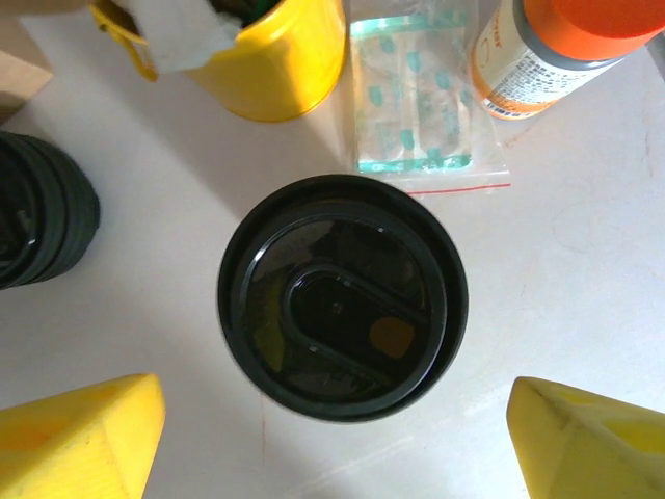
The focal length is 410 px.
From where this photo was taken, how far away is the orange-capped bottle at (551, 47) (inches)? Round it. Digits only.
=> 6
Is the yellow holder at (275, 52) in front of the coffee cup at (343, 296), as seen from the camera?
=> No
For this image, is the camera closer to point (85, 265) or not, when compared with point (615, 465)?
=> No
quick check: point (478, 274) or point (145, 68) closer to cam?
=> point (145, 68)
